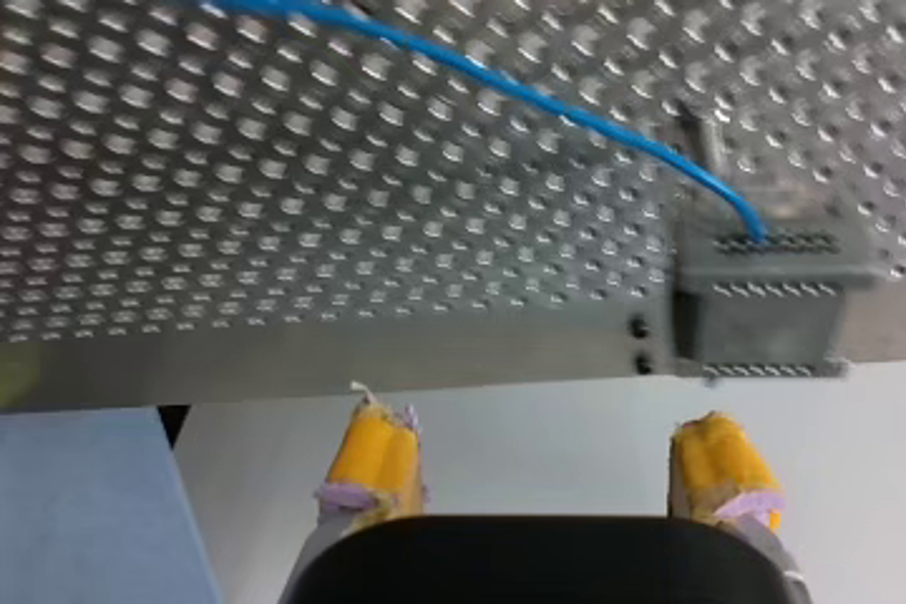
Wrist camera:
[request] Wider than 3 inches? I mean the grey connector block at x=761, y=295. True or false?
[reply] false
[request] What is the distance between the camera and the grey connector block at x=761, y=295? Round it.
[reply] roughly 7 inches
